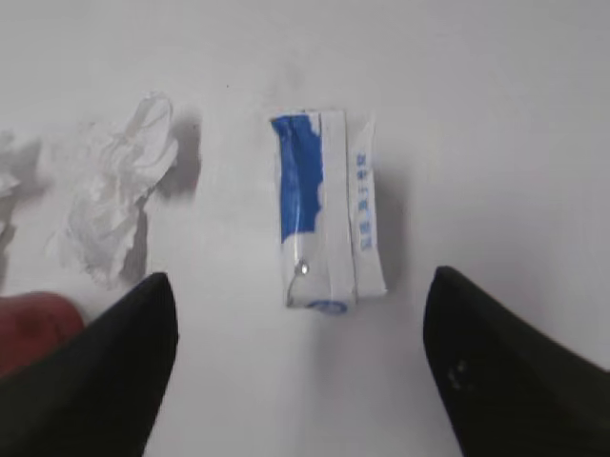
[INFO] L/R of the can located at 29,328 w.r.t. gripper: left
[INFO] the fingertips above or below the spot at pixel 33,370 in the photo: above
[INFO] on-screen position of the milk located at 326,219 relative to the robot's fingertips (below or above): above
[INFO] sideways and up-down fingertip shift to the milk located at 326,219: right by 0.8 centimeters, up by 0.8 centimeters
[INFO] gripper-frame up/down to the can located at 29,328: down by 6.1 centimeters
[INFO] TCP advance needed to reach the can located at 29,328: 7.3 centimeters
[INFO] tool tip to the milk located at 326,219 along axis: 3.7 centimeters
